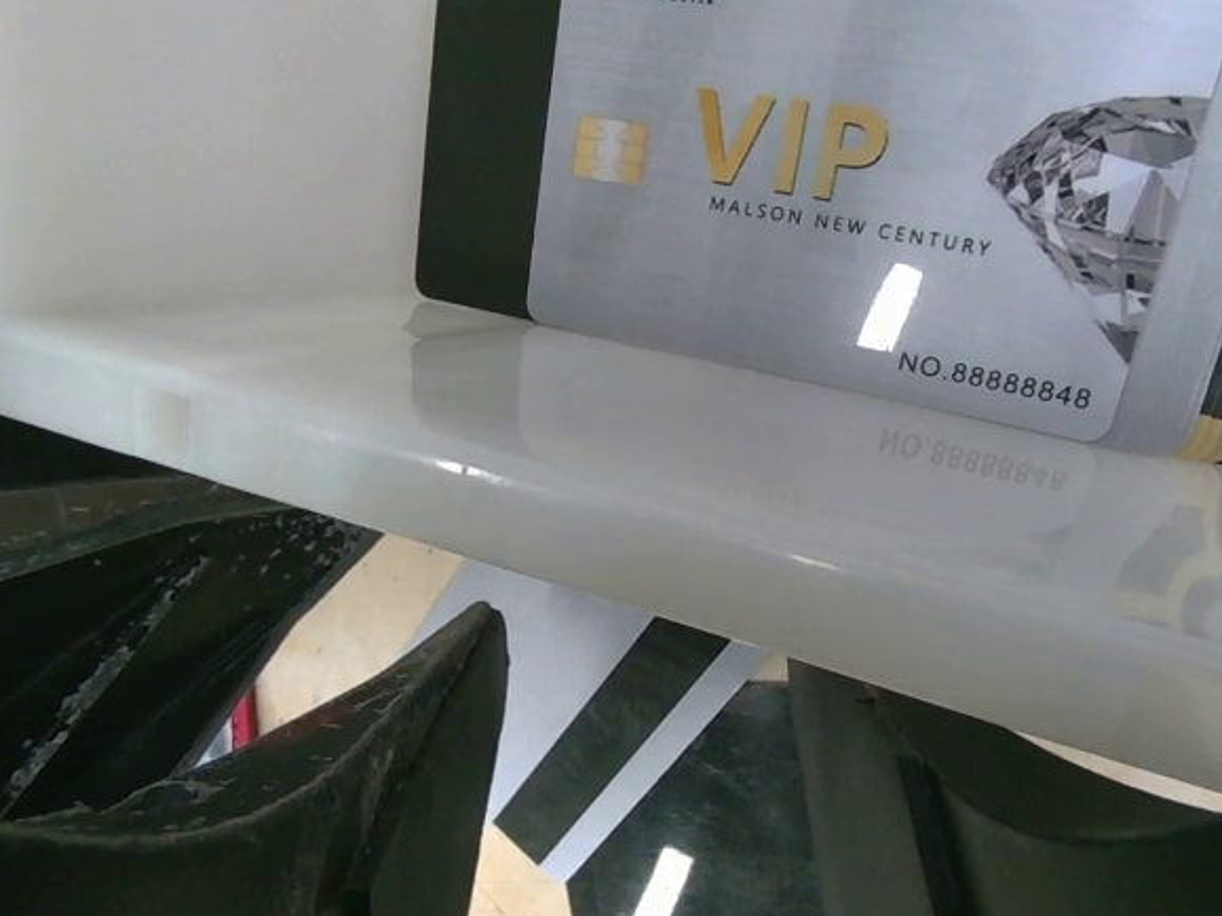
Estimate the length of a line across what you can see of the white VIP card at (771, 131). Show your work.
Actual span ≈ 9.4 cm
Endpoints: (551, 84), (1178, 220)
Span in the image = √((1178 - 551)² + (220 - 84)²) = 642 px
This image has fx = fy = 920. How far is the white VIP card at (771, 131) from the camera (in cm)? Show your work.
Distance = focal length · actual span / span in the image = 920 · 9.4 / 642 = 13.5 cm
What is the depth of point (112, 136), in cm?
9.8
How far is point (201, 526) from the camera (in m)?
0.13
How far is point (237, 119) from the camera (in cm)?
11.1
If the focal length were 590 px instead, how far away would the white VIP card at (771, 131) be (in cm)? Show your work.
Distance = focal length · actual span / span in the image = 590 · 9.4 / 642 = 8.6 cm
